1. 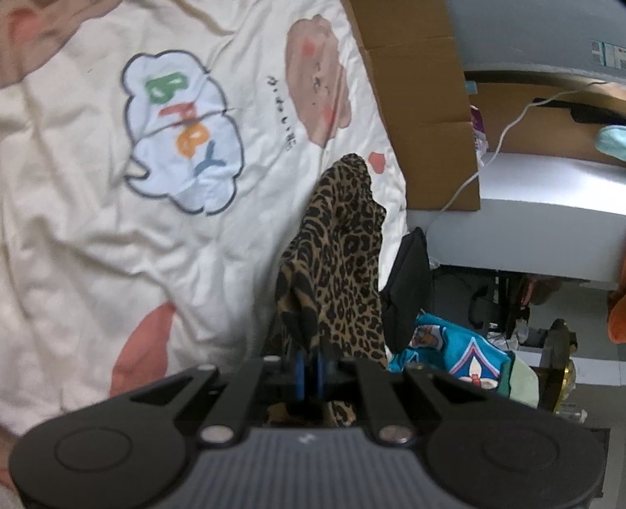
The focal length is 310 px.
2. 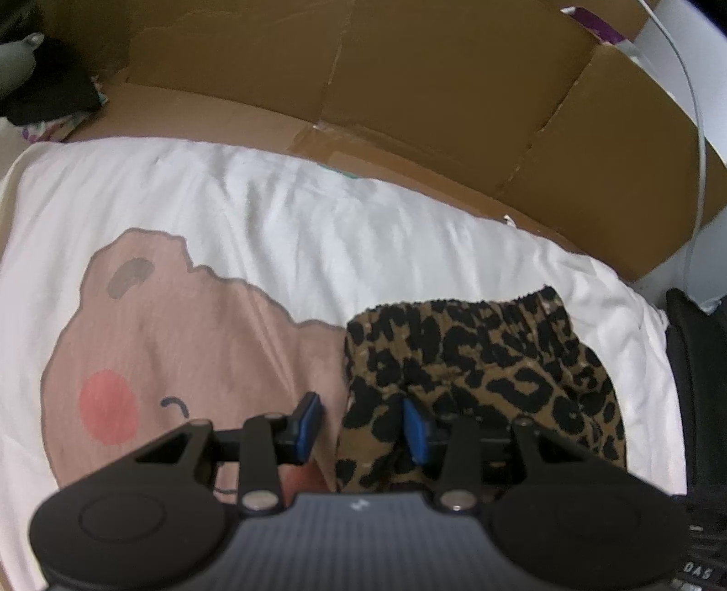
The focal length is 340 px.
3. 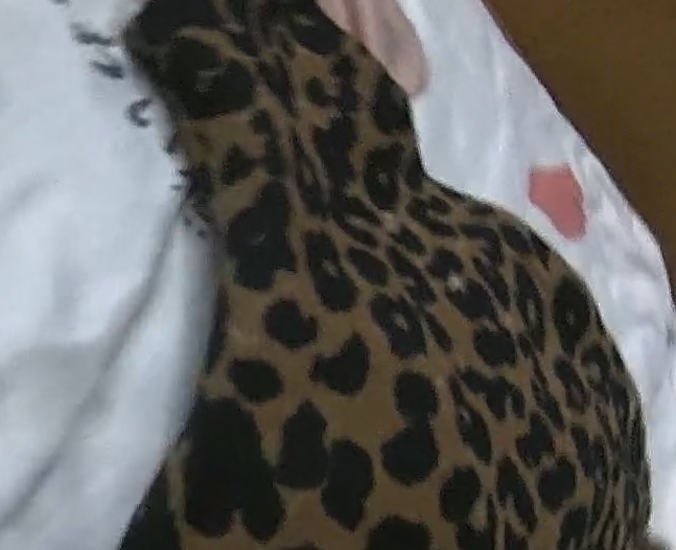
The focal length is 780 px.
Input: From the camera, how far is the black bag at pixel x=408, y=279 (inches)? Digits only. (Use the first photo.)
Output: 28.0
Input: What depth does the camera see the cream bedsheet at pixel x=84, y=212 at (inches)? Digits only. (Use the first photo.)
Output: 6.3
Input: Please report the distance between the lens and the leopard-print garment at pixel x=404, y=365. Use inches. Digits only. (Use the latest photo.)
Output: 7.6
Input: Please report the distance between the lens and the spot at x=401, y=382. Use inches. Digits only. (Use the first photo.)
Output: 3.4
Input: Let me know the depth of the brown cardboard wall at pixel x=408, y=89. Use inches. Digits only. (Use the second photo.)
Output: 10.8
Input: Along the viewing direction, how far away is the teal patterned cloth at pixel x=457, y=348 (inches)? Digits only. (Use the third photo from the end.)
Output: 27.3
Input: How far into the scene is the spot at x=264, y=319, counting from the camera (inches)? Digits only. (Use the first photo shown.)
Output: 13.5
